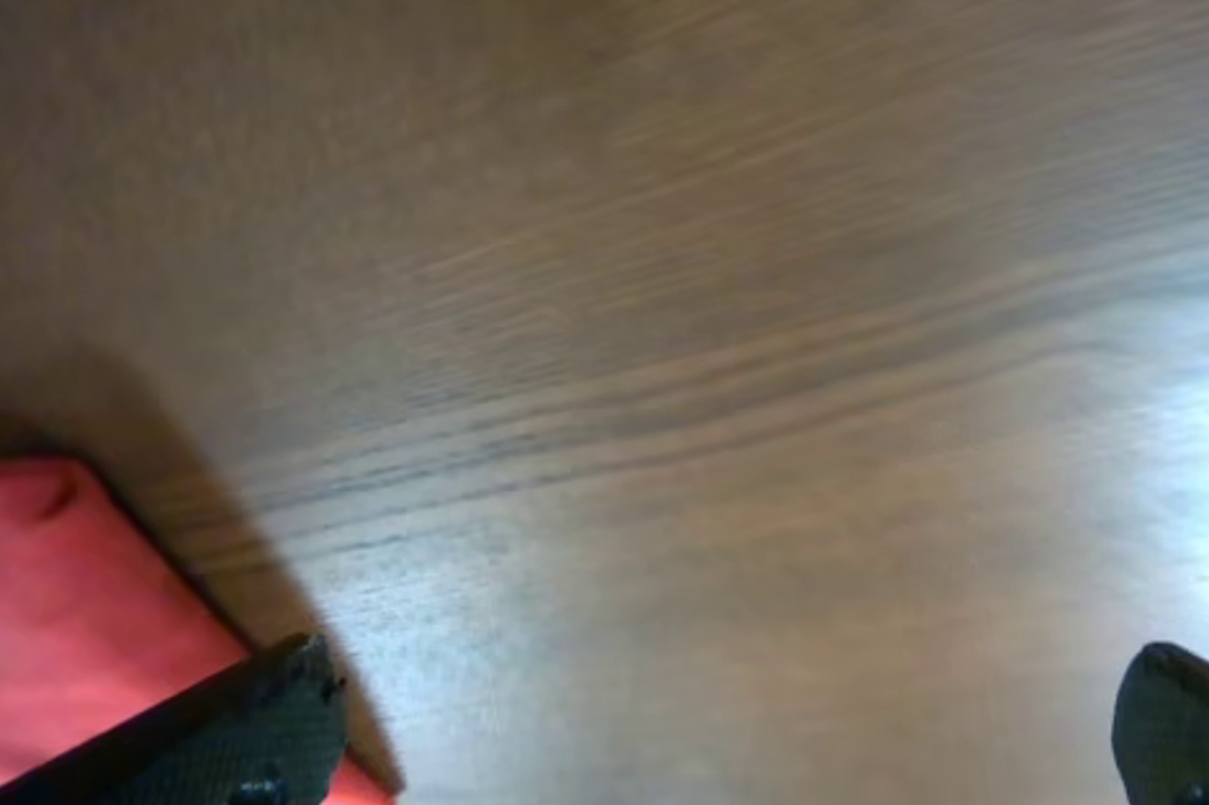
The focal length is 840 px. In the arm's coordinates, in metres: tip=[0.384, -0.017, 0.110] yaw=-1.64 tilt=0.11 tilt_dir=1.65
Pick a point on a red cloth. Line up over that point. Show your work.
Red cloth: at (63, 631)
Where the gripper would land: (786, 309)
Gap right in the image ~ -0.205 m
Gap up in the image ~ -0.098 m
Image right, in the arm's axes = (cos(yaw), sin(yaw)) = (cos(-1.64), sin(-1.64)) = (-0.069, -0.998)
Image up, in the arm's axes = (-sin(yaw), cos(yaw)) = (0.998, -0.069)
Move = gap right * image right + gap up * image up = -0.205 * (-0.069, -0.998) + (-0.098) * (0.998, -0.069) = (-0.084, 0.211) m
Target = tip + move = (0.384, -0.017) + (-0.084, 0.211) = (0.300, 0.194) m
Length of the move = sqrt((-0.084)**2 + 0.211**2) = 0.227 m
Lined up before moving (within 0.02 m)? 0.227 >= 0.02, so no
